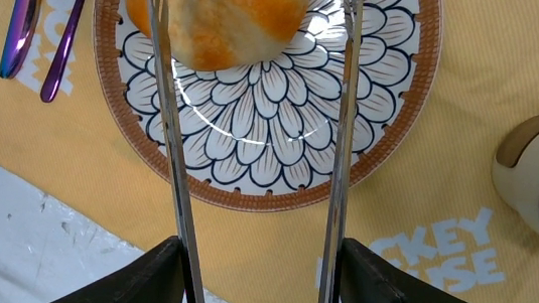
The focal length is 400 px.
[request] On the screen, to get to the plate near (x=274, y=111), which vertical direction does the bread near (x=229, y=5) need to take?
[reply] down
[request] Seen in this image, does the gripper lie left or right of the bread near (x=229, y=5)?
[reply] right
